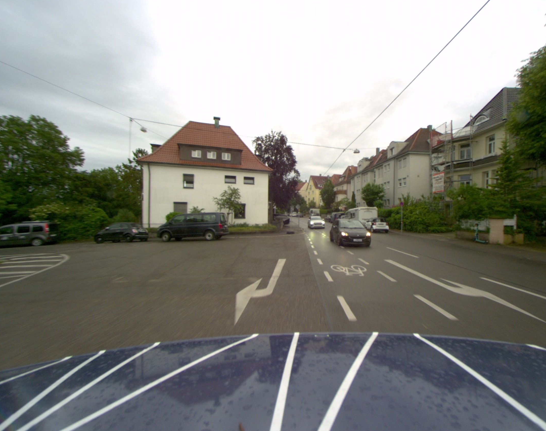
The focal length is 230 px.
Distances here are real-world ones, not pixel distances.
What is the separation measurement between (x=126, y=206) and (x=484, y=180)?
37.2 m

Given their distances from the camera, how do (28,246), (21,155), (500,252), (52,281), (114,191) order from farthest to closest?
1. (114,191)
2. (21,155)
3. (28,246)
4. (500,252)
5. (52,281)

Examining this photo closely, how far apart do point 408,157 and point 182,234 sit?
3028cm

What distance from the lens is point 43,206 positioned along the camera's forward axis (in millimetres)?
21173

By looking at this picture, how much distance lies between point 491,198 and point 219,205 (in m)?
21.2

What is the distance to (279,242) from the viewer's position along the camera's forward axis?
15.1 metres

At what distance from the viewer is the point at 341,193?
61.7m

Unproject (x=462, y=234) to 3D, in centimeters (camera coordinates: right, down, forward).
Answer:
(1360, 136, 1523)

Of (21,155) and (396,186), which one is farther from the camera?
(396,186)

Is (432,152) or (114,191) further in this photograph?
(114,191)

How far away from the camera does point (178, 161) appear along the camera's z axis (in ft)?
77.2

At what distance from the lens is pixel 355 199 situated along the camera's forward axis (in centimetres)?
4627

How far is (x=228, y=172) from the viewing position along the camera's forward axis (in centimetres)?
2491

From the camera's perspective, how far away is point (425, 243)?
14.6 meters

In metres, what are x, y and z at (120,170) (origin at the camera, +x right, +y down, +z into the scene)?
(-31.80, -9.48, 53.37)

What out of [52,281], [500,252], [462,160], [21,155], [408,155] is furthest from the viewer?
[408,155]

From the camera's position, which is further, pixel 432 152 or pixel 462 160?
pixel 432 152

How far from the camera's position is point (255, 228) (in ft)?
76.0

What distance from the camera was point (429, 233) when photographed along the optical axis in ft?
64.9

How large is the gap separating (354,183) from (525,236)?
40.3 m

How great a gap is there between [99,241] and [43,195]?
1268cm

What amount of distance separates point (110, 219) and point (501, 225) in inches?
1282

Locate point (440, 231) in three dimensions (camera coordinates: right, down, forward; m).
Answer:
(15.34, 1.45, 19.60)
